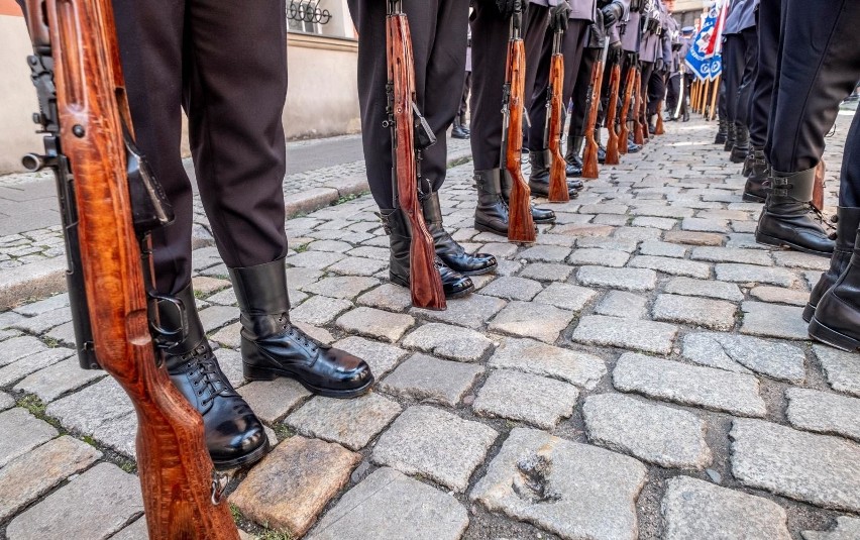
How far does the camera sit from the black leather boot @ (211, 392) (cm)? Just the number.
115
real length of the granite paving stone @ (689, 385) (cm)? Just the number.
31
Depth of the granite paving stone @ (689, 385) from the viewer (cm)? Just the number.
125
What depth would a depth sensor at the camera report for the wooden rifle stock @ (515, 138) (cm)? Just the number.
209
Find which of the rifle @ (556, 123) and the boot sole @ (311, 388) lies farther from the camera.
rifle
